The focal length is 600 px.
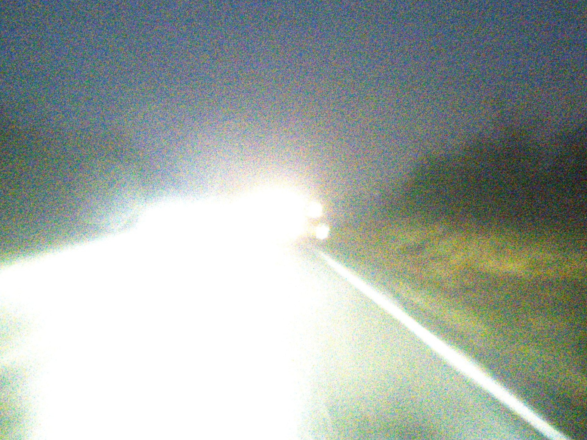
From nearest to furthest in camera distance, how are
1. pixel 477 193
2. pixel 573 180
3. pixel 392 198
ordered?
pixel 573 180, pixel 477 193, pixel 392 198

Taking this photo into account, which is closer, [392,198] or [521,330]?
[521,330]

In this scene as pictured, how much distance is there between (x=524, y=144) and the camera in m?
21.8

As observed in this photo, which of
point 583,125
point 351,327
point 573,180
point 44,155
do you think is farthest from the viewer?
point 44,155

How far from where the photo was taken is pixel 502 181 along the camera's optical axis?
20.8m

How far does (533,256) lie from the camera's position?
1559 cm

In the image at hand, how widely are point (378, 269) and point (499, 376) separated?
13.2 m

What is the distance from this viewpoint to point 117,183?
3962 centimetres

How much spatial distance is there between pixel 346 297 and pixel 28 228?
18.1 meters

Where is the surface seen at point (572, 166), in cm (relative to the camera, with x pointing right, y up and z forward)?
(769, 141, 1663)

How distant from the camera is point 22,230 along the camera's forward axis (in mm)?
24069

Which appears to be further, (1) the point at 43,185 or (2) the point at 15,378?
(1) the point at 43,185

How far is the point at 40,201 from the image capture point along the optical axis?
88.0 feet

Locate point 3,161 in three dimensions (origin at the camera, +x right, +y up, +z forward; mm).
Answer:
(-13404, 2559, 27886)

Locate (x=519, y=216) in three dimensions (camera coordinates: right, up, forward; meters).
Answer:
(7.32, 0.11, 19.58)

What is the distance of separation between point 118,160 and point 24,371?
3717cm

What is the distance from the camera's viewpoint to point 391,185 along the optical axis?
124 feet

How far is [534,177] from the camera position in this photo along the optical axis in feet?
60.4

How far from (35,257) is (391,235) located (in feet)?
63.1

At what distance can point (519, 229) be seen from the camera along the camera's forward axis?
19.4m

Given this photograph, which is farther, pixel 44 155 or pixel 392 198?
pixel 392 198

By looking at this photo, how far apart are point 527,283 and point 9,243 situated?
17509 mm

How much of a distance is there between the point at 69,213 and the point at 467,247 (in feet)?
66.7
